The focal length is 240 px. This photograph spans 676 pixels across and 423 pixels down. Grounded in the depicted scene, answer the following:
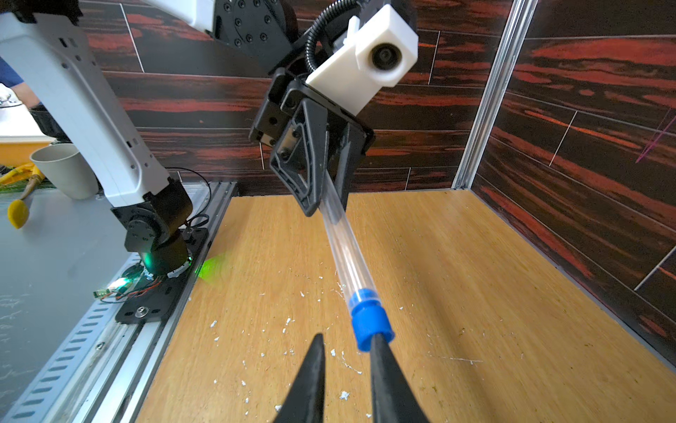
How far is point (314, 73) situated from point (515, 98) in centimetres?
64.9

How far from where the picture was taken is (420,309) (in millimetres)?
395

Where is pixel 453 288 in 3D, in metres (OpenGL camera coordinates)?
(0.204, -0.135, -0.433)

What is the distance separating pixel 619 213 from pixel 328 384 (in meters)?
0.540

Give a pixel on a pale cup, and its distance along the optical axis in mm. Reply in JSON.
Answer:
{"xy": [65, 170], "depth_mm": 565}

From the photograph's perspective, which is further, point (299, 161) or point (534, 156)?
point (534, 156)

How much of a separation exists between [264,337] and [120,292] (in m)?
0.249

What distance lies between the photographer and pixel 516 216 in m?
0.610

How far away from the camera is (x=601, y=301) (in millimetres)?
439

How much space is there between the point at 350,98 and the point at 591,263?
56.5 centimetres

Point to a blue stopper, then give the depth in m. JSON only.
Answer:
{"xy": [369, 318], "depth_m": 0.098}

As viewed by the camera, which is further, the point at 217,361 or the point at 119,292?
the point at 119,292

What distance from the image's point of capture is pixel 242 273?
43.8 centimetres

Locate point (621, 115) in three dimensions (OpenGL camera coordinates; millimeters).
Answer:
(469, 147, -396)

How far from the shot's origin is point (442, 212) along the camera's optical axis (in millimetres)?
640

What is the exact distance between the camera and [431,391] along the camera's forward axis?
0.300 metres

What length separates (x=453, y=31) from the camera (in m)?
0.590

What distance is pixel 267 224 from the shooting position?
1.840 ft

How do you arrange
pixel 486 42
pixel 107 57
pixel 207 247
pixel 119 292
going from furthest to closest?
pixel 486 42, pixel 107 57, pixel 207 247, pixel 119 292
